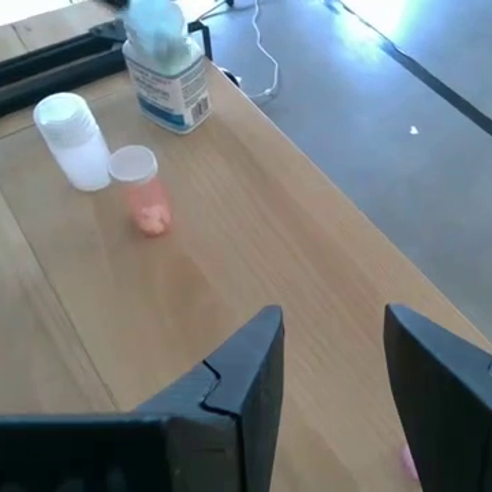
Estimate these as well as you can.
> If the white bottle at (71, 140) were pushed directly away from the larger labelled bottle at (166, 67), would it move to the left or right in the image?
Left.
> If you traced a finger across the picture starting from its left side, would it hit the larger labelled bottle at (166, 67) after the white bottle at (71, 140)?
Yes.
